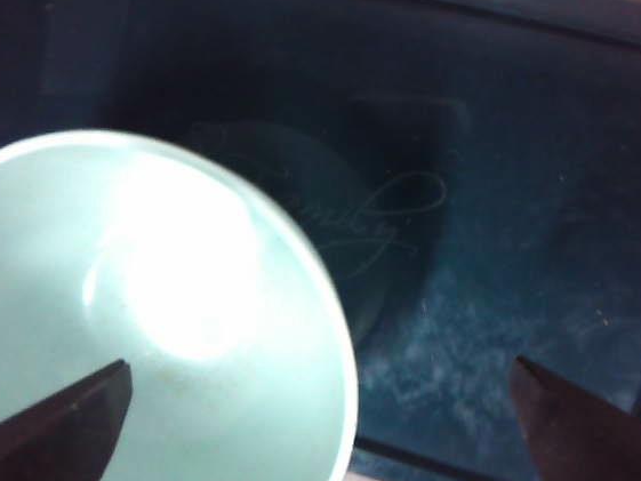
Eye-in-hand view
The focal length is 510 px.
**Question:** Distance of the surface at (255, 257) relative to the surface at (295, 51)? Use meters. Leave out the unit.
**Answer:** 0.065

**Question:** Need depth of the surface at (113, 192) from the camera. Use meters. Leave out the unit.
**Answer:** 0.155

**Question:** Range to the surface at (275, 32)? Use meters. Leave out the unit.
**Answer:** 0.155

